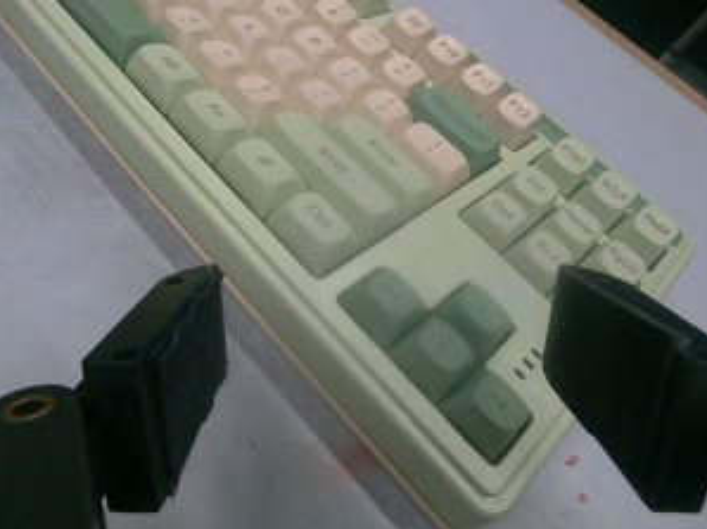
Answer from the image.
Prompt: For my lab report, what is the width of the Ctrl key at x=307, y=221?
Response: 2.2 centimetres.

